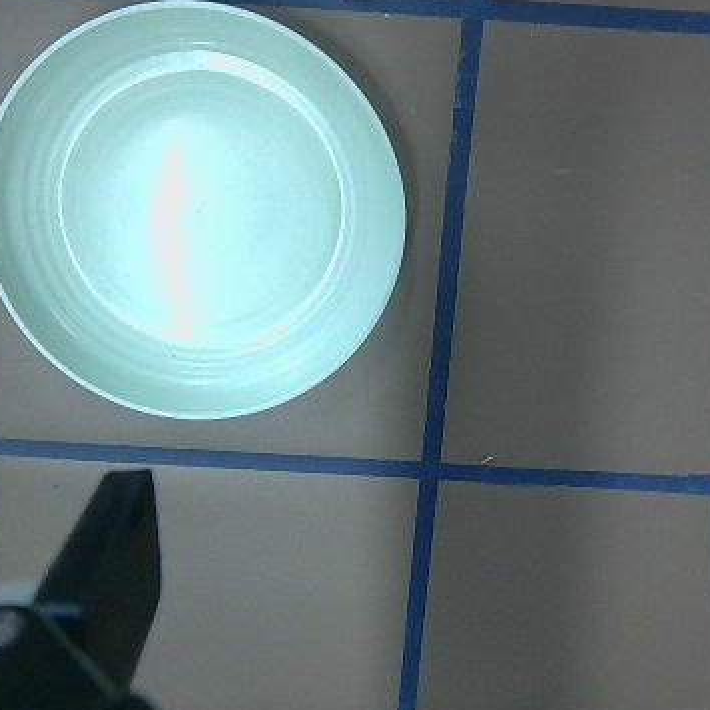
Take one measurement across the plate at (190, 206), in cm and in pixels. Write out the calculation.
True size ≈ 19.6 cm
Edges: (191, 2), (191, 417)
Size in the image = 417 - 2 = 415 px
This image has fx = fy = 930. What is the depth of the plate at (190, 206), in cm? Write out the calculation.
Distance = focal length · true size / size in the image = 930 · 19.6 / 415 = 43.9 cm
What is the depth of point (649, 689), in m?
0.528
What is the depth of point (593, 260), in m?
0.463
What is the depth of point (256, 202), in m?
0.448
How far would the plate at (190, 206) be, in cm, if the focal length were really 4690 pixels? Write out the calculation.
Distance = focal length · true size / size in the image = 4690 · 19.6 / 415 = 221.5 cm
